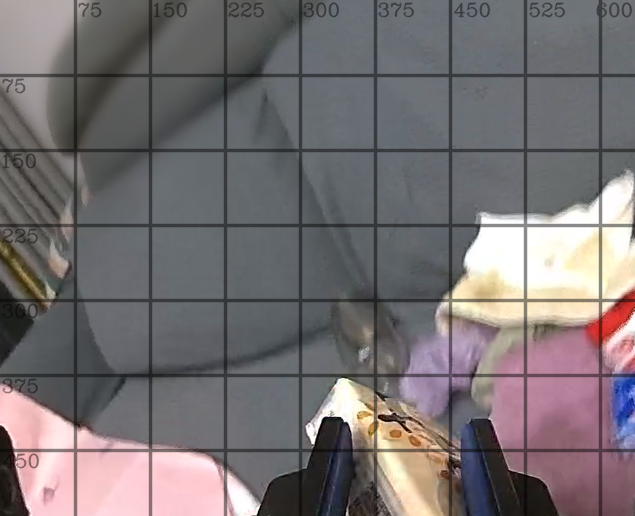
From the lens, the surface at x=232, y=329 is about 27 inches away.
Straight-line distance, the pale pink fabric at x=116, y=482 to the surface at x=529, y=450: 24 inches.
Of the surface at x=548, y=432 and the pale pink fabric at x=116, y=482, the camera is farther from the pale pink fabric at x=116, y=482.
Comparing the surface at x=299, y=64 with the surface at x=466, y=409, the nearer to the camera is the surface at x=466, y=409.
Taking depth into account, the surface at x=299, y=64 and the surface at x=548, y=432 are 17 inches apart.
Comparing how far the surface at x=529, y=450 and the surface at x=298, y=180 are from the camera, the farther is the surface at x=298, y=180.
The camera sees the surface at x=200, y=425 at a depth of 26 inches.
